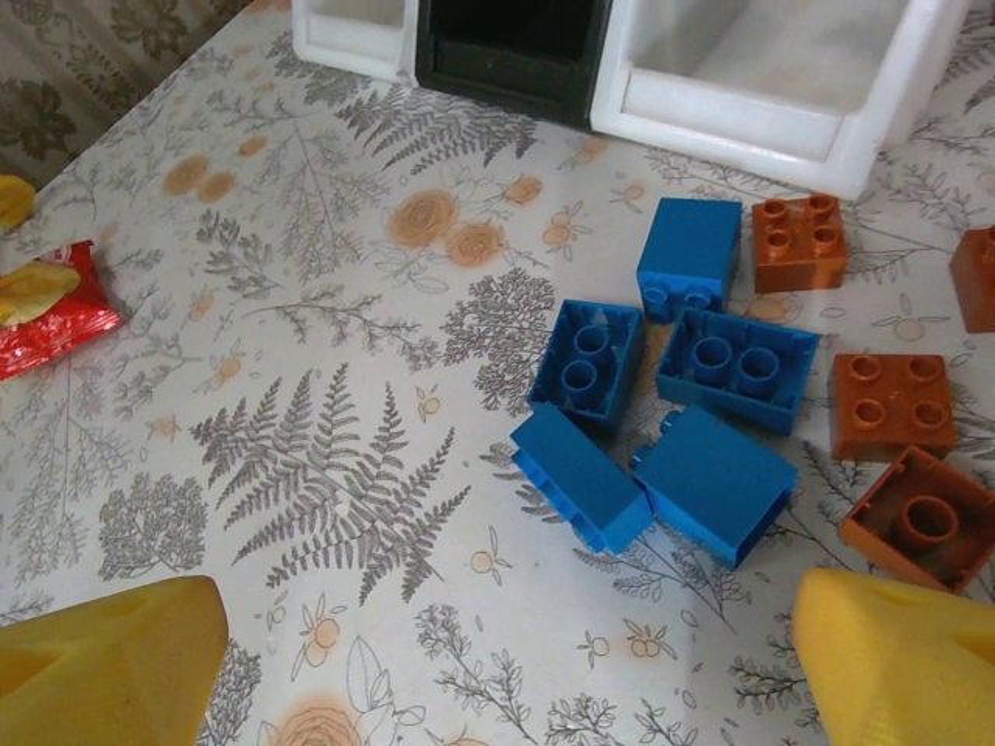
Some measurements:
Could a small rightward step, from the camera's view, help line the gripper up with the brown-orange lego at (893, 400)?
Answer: Yes
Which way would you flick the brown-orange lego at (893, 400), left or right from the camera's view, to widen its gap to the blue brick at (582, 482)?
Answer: Right
